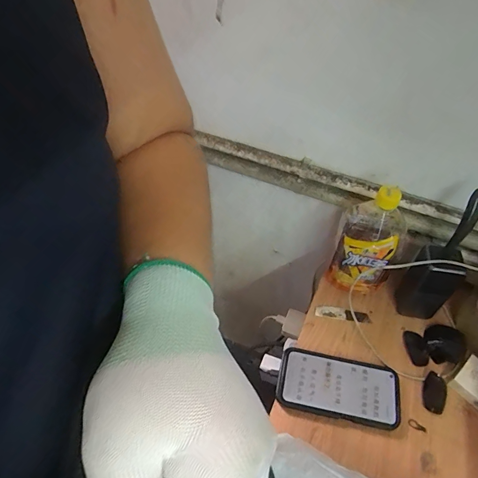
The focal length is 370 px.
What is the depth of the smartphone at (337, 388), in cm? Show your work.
Opposite edges: (279, 375), (400, 401)
Physical size across the line of sight: about 16.9 cm
Size in the image = sqrt((400 - 279)^2 + (401 - 375)^2) = 124 px
Depth = focal length * physical size / size in the image = 370 * 16.9 / 124 = 50.4 cm
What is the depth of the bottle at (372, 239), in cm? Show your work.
Opposite edges: (388, 185), (357, 291)
Physical size across the line of sight: about 16.6 cm
Size in the image = sqrt((388 - 357)^2 + (291 - 185)^2) = 110 px
Depth = focal length * physical size / size in the image = 370 * 16.6 / 110 = 55.8 cm
